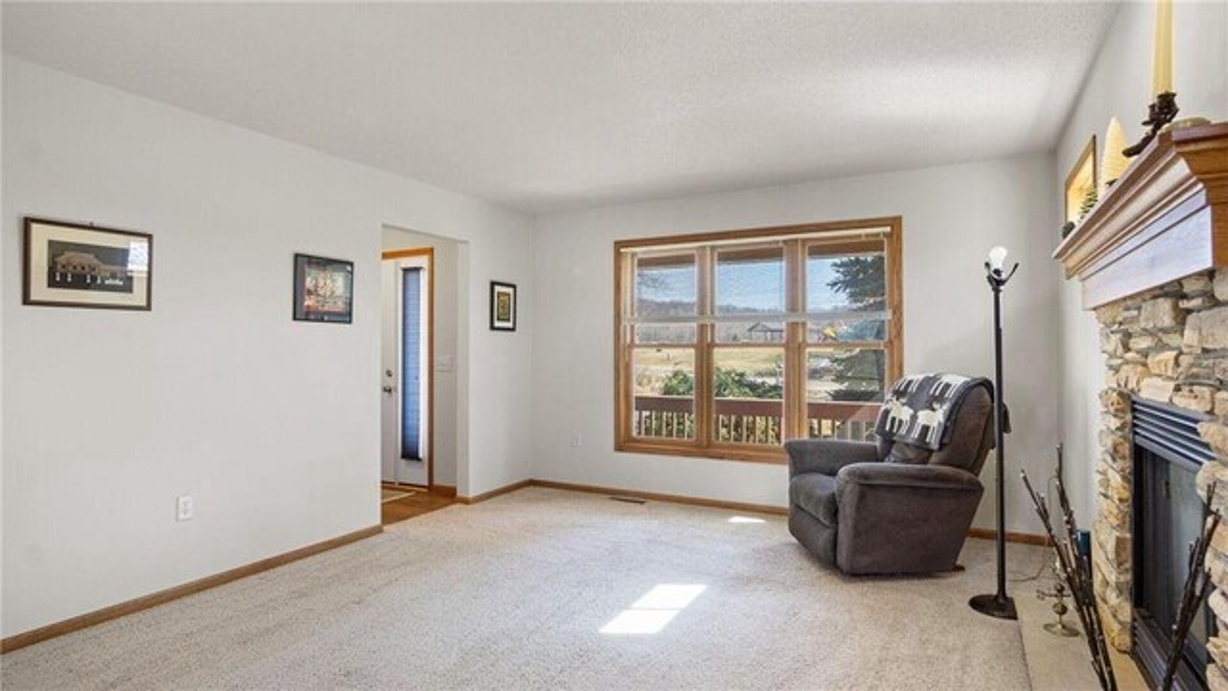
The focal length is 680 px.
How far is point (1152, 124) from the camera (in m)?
1.52
